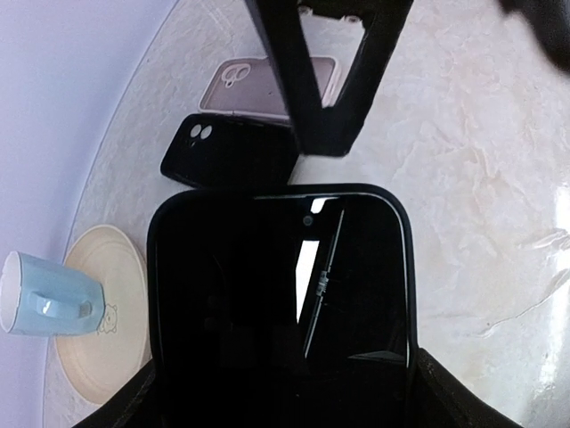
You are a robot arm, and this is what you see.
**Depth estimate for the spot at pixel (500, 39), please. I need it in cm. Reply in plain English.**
The spot at pixel (500, 39) appears at a camera distance of 21.2 cm.

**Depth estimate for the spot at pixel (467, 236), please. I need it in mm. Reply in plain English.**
In camera coordinates, the spot at pixel (467, 236) has a depth of 187 mm.

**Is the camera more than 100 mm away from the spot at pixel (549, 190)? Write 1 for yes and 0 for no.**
1

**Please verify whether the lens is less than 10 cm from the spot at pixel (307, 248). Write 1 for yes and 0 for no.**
1

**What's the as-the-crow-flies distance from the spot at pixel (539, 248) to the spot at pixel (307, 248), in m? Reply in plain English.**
The real-world distance between the spot at pixel (539, 248) and the spot at pixel (307, 248) is approximately 0.181 m.

